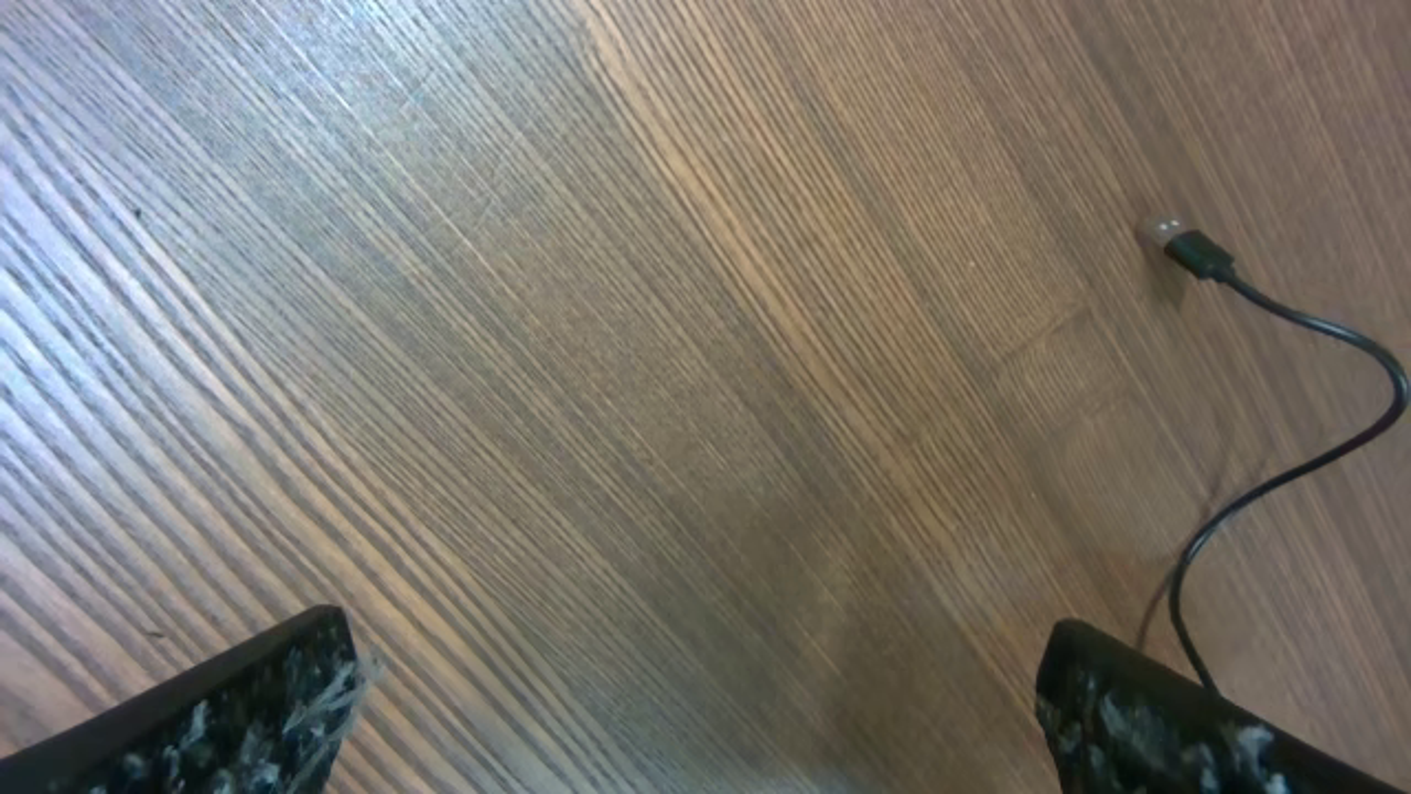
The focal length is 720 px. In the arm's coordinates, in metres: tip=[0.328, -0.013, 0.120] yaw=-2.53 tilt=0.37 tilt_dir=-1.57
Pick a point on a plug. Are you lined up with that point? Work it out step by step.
Plug: pixel (1191, 248)
Where the gripper would land: (609, 442)
Offset right in the picture ≈ 0.208 m
Offset up in the picture ≈ 0.064 m
Picture right, in the arm's axes = (cos(yaw), sin(yaw)) = (cos(-2.53), sin(-2.53)) = (-0.819, -0.574)
Picture up, in the arm's axes = (-sin(yaw), cos(yaw)) = (0.574, -0.819)
Move = offset right × picture right + offset up × picture up = 0.208 × (-0.819, -0.574) + 0.064 × (0.574, -0.819) = (-0.134, -0.172) m
New position = tip + move = (0.328, -0.013) + (-0.134, -0.172) = (0.194, -0.185) m
Length of the move = √((-0.134)² + (-0.172)²) = 0.218 m
Lined up (within 0.02 m)? 0.218 ≥ 0.02, so no
